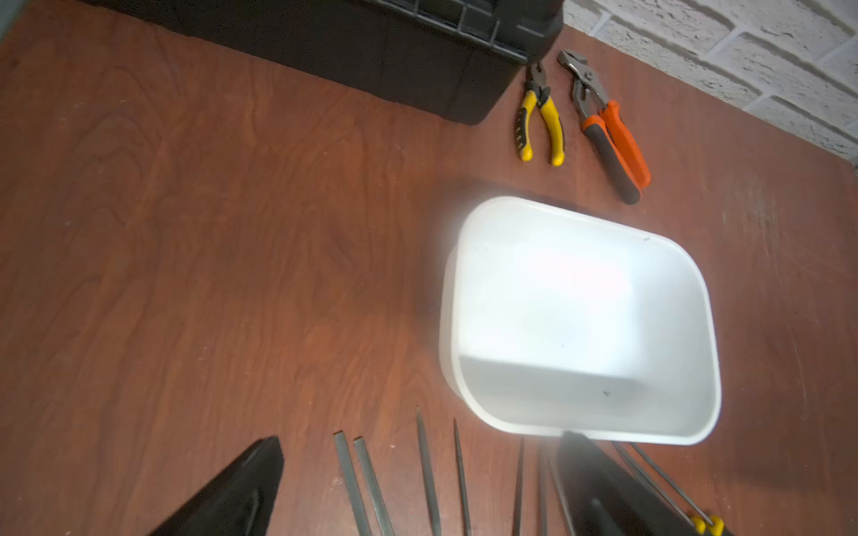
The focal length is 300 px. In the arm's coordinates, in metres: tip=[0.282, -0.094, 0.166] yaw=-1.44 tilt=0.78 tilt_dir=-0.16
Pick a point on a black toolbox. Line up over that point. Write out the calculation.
Black toolbox: at (433, 54)
Going straight down, the gripper lands at: (368, 396)
Offset right in the picture ≈ 0.033 m
Offset up in the picture ≈ 0.250 m
Picture right, in the arm's axes = (cos(yaw), sin(yaw)) = (cos(-1.44), sin(-1.44)) = (0.130, -0.991)
Picture up, in the arm's axes = (-sin(yaw), cos(yaw)) = (0.991, 0.130)
Move = offset right · picture right + offset up · picture up = 0.033 · (0.130, -0.991) + 0.250 · (0.991, 0.130) = (0.252, 0.000) m
Goal = tip + move = (0.282, -0.094) + (0.252, 0.000) = (0.534, -0.094) m
Length of the move = √(0.252² + 0.000²) = 0.252 m
Lined up before the move (within 0.02 m)? 0.252 ≥ 0.02, so no
